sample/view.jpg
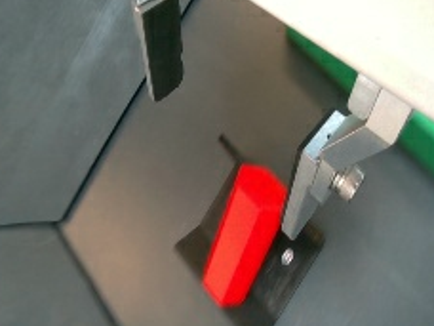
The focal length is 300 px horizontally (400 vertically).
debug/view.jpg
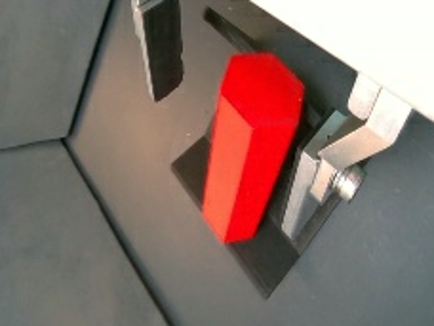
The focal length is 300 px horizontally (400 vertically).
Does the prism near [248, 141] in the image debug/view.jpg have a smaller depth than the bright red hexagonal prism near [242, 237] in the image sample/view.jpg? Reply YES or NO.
YES
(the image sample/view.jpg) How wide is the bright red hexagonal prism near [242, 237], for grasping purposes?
49mm
